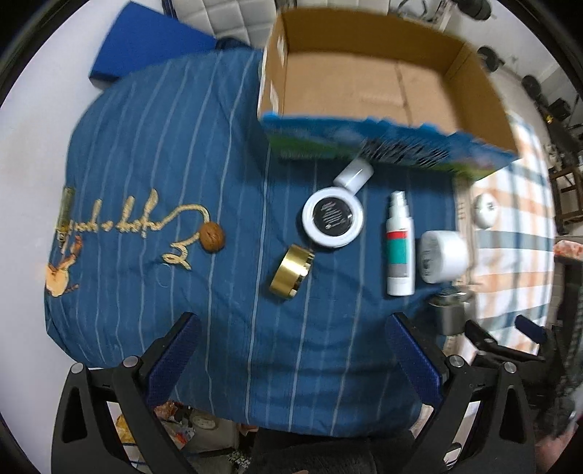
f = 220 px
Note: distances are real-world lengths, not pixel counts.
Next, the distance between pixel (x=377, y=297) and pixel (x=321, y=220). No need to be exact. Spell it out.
eleven centimetres
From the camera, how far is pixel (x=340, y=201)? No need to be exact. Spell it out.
twenty-four centimetres
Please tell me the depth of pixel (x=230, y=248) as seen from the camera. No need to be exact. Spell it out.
twenty-six centimetres
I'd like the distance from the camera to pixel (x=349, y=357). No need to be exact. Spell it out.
twenty-four centimetres
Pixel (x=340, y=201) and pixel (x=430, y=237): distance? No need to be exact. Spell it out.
twelve centimetres
